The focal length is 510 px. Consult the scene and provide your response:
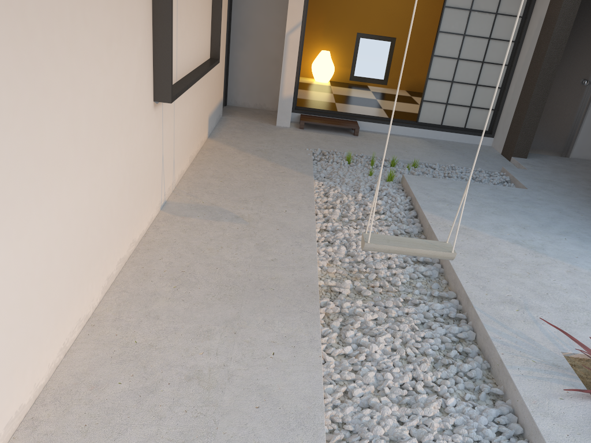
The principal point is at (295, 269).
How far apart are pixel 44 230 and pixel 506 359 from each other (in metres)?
2.02

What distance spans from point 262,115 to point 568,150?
3748 mm

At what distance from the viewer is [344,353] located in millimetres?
2417

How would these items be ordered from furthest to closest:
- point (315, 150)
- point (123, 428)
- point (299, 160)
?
point (315, 150)
point (299, 160)
point (123, 428)

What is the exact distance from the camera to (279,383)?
6.95 ft

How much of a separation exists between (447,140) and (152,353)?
5308mm

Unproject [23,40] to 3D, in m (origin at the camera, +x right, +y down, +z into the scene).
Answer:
(-0.81, -0.68, 1.52)

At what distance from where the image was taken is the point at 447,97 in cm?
627

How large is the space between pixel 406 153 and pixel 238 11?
272 centimetres

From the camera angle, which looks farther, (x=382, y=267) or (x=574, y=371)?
(x=382, y=267)

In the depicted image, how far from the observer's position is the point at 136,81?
2.65 m

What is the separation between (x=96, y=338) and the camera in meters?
2.23

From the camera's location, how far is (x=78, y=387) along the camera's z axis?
1963 mm

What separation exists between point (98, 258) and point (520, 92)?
525 cm

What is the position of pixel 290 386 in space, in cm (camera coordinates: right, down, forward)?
(-2, 48, 211)

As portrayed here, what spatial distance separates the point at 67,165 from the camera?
1.93 metres

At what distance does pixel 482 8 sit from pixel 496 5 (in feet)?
0.50

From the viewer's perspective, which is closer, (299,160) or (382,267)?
(382,267)

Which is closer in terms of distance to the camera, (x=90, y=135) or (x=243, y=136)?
(x=90, y=135)

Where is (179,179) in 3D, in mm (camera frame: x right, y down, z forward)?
(-917, -709, 4016)

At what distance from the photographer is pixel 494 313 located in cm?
271

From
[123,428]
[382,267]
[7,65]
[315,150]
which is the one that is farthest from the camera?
[315,150]

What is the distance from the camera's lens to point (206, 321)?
2437mm
